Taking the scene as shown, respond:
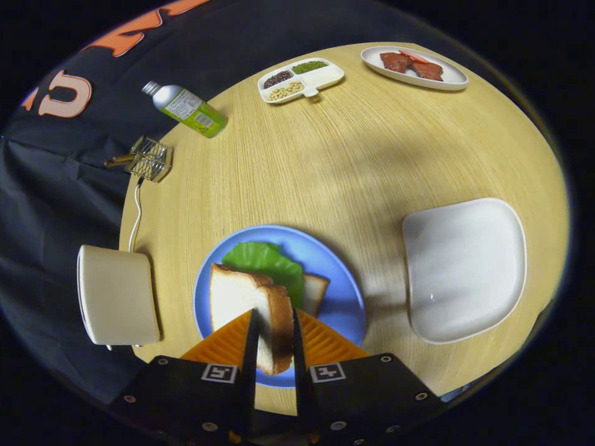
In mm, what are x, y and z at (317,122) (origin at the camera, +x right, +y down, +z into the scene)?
(31, -155, 244)

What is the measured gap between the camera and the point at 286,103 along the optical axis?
0.930 feet

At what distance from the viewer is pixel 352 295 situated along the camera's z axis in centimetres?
16.1

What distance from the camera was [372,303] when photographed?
16.9cm

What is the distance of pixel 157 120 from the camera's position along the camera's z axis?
559 mm

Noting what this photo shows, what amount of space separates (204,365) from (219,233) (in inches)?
9.17

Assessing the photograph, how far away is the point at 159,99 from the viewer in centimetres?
21.4

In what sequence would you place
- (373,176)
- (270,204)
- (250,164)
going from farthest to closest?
(250,164) → (270,204) → (373,176)

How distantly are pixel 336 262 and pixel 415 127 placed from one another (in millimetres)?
198

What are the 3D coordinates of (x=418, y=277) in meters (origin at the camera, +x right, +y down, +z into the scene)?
(0.109, 0.053, 0.152)

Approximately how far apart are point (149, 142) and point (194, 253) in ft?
1.216

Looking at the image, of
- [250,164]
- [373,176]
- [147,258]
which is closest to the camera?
[373,176]

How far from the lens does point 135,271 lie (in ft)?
0.953

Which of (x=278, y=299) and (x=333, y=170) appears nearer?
(x=278, y=299)

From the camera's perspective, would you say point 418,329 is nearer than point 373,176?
Yes

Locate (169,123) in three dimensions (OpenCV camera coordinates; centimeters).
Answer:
(-49.4, -47.1, 60.2)

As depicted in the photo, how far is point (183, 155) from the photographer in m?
0.390

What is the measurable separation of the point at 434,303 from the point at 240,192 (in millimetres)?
278

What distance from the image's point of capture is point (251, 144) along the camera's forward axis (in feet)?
0.952

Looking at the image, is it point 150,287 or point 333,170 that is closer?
point 333,170

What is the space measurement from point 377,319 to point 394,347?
0.042 metres

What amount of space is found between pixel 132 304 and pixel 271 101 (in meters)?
0.480

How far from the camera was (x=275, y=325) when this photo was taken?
0.109 metres
